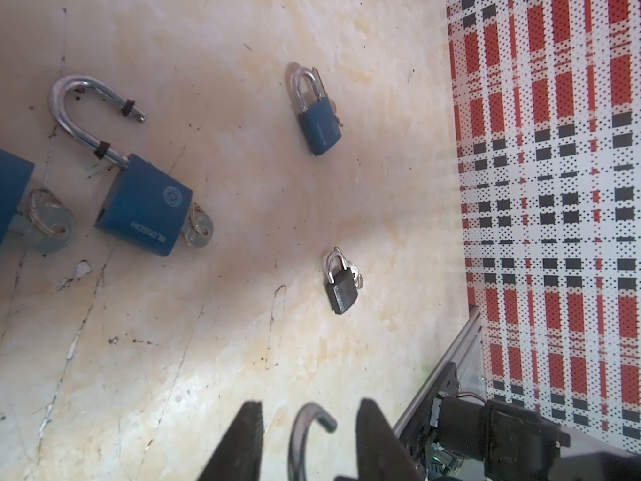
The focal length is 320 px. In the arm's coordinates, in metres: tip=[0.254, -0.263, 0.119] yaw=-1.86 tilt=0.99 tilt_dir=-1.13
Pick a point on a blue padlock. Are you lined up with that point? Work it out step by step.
Blue padlock: at (319, 121)
Where the gripper would land if lowered straight down: (145, 363)
Gap right in the image ≈ 0.119 m
Gap up in the image ≈ 0.161 m
Image right, in the arm's axes = (cos(yaw), sin(yaw)) = (cos(-1.86), sin(-1.86)) = (-0.285, -0.958)
Image up, in the arm's axes = (-sin(yaw), cos(yaw)) = (0.958, -0.285)
Move = gap right × image right + gap up × image up = 0.119 × (-0.285, -0.958) + 0.161 × (0.958, -0.285) = (0.120, -0.160) m
New position = tip + move = (0.254, -0.263) + (0.120, -0.160) = (0.374, -0.423) m
Distance to move = √(0.120² + (-0.160)²) = 0.200 m
Lined up (within 0.02 m)? 0.200 ≥ 0.02, so no
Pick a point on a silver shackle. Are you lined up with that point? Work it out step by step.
Silver shackle: at (74, 81)
Where the gripper would land if lowered straight down: (145, 363)
Gap right in the image ≈ -0.042 m
Gap up in the image ≈ 0.123 m
Image right, in the arm's axes = (cos(yaw), sin(yaw)) = (cos(-1.86), sin(-1.86)) = (-0.285, -0.958)
Image up, in the arm's axes = (-sin(yaw), cos(yaw)) = (0.958, -0.285)
Move = gap right × image right + gap up × image up = -0.042 × (-0.285, -0.958) + 0.123 × (0.958, -0.285) = (0.130, 0.005) m
New position = tip + move = (0.254, -0.263) + (0.130, 0.005) = (0.384, -0.258) m
Distance to move = √(0.130² + 0.005²) = 0.130 m
Lined up (within 0.02 m)? 0.130 ≥ 0.02, so no
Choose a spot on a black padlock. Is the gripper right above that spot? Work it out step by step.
Black padlock: at (341, 284)
Where the gripper would land if lowered straight down: (145, 363)
Gap right in the image ≈ 0.161 m
Gap up in the image ≈ 0.037 m
Image right, in the arm's axes = (cos(yaw), sin(yaw)) = (cos(-1.86), sin(-1.86)) = (-0.285, -0.958)
Image up, in the arm's axes = (-sin(yaw), cos(yaw)) = (0.958, -0.285)
Move = gap right × image right + gap up × image up = 0.161 × (-0.285, -0.958) + 0.037 × (0.958, -0.285) = (-0.010, -0.165) m
New position = tip + move = (0.254, -0.263) + (-0.010, -0.165) = (0.244, -0.428) m
Distance to move = √((-0.010)² + (-0.165)²) = 0.165 m
Lined up (within 0.02 m)? 0.165 ≥ 0.02, so no
